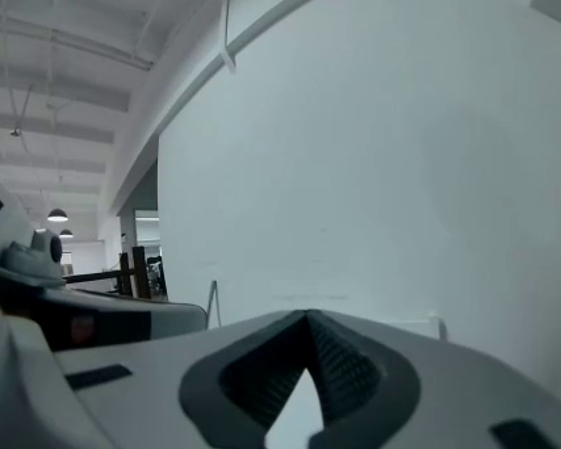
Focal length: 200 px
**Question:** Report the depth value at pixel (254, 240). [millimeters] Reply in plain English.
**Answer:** Pixel (254, 240) appears at a camera distance of 764 millimeters.

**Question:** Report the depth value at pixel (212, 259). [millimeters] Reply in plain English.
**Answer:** Pixel (212, 259) appears at a camera distance of 964 millimeters.

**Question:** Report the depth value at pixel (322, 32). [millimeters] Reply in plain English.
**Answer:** Pixel (322, 32) appears at a camera distance of 536 millimeters.

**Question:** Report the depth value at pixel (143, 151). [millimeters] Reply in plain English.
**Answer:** Pixel (143, 151) appears at a camera distance of 1715 millimeters.

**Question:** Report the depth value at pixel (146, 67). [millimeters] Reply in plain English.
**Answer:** Pixel (146, 67) appears at a camera distance of 1791 millimeters.

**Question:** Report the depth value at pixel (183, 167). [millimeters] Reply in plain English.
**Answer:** Pixel (183, 167) appears at a camera distance of 1170 millimeters.

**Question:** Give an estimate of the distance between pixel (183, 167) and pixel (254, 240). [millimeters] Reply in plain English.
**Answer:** From pixel (183, 167) to pixel (254, 240) it is 770 millimeters.

